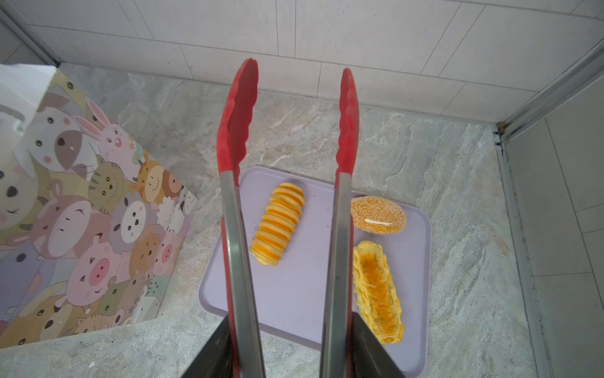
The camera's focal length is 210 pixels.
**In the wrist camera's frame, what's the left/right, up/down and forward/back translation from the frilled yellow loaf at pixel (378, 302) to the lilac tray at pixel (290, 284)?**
13.5 cm to the left, 0.9 cm up and 4.9 cm forward

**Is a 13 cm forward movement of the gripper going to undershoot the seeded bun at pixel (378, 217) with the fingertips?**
Yes

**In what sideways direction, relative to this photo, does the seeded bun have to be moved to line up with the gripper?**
Left

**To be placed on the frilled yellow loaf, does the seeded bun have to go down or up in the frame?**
Down

